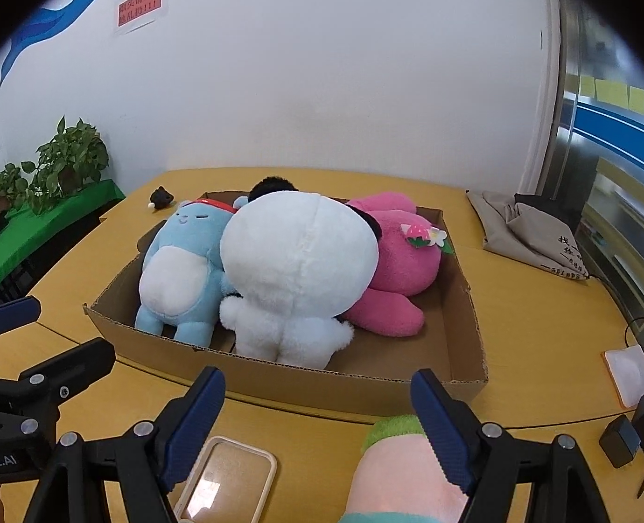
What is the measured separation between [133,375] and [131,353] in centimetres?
3.3

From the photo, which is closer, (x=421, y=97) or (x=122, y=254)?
(x=122, y=254)

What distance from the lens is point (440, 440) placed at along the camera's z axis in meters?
0.076

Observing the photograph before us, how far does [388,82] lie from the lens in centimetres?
71.8

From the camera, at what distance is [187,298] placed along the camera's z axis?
28.9cm

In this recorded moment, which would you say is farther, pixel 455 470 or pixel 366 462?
pixel 366 462

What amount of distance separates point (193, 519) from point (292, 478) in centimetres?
10.6

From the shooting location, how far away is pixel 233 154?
0.925 metres

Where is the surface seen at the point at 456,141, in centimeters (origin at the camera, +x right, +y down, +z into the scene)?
(41.8, -38.6, 77.8)

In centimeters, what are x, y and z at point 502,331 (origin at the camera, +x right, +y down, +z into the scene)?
(26.9, 9.7, 35.7)

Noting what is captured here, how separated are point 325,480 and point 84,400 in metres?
0.312

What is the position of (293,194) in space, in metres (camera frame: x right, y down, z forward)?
(-0.027, -0.064, 0.269)

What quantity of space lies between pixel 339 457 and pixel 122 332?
10.28 inches

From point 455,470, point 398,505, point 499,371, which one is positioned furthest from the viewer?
point 499,371

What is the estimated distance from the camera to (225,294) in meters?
0.316

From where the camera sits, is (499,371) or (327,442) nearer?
(327,442)

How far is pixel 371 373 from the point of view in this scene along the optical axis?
0.985 ft

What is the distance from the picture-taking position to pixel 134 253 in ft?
1.649

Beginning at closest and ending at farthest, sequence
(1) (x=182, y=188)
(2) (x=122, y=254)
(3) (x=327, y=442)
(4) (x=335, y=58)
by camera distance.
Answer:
(3) (x=327, y=442), (2) (x=122, y=254), (4) (x=335, y=58), (1) (x=182, y=188)

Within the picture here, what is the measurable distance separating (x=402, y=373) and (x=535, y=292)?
350mm

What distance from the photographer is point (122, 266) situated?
1.531 ft

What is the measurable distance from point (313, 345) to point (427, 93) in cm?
80.5

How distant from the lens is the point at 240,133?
878mm
